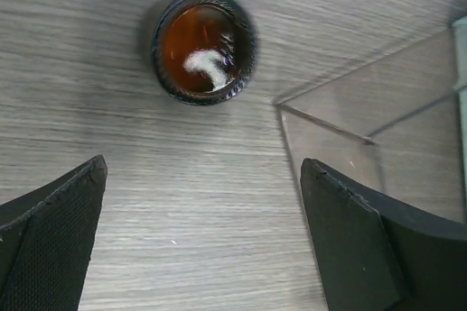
From the fingertips, the distance to the dark brown jar comes to two inches.
